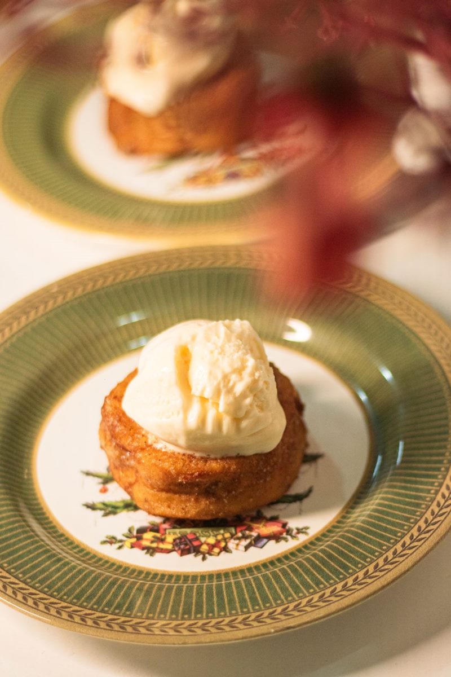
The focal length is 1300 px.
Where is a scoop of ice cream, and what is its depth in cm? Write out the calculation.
Pixel: (207, 390)
Endpoints: (138, 364), (284, 418)
Size in the image = sqrt((284 - 138)^2 + (418 - 364)^2) = 156 px
Physical size: about 6.2 cm
Depth = focal length * physical size / size in the image = 1300 * 6.2 / 156 = 51.7 cm
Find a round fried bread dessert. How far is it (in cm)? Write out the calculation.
Pixel: (200, 473)
Endpoints: (109, 462), (300, 464)
Size in the image = sqrt((300 - 109)^2 + (464 - 462)^2) = 191 px
Physical size: about 7.7 cm
Depth = focal length * physical size / size in the image = 1300 * 7.7 / 191 = 52.4 cm
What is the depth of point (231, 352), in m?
0.514
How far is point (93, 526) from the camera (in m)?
0.526
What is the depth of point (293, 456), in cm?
53.7
